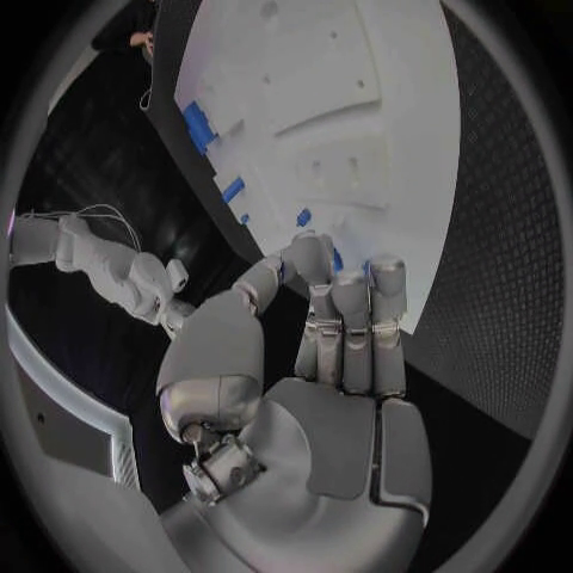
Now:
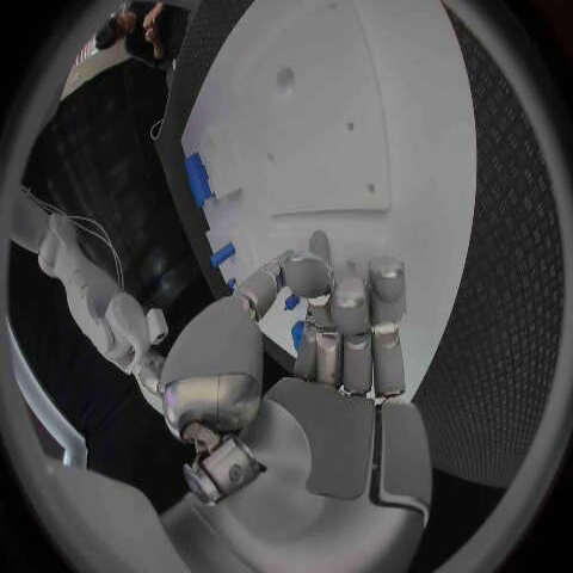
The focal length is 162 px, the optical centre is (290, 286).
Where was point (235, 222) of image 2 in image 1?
[241, 155]
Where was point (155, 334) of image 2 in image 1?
[177, 282]
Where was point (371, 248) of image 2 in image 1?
[369, 141]
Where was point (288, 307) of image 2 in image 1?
[299, 221]
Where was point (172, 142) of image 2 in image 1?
[164, 104]
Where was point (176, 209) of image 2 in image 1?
[179, 169]
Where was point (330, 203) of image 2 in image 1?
[326, 106]
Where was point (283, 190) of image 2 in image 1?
[282, 107]
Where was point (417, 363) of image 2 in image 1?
[428, 261]
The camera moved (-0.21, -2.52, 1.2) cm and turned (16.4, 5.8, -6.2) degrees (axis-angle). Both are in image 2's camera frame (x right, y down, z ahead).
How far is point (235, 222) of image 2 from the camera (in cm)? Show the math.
Match in image 1: (241, 155)
Lens distortion: too large to triangulate
Depth by eye: about 21.3 cm
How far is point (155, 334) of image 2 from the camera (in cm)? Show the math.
Match in image 1: (177, 282)
Lens distortion: too large to triangulate
Depth by eye: about 18.8 cm
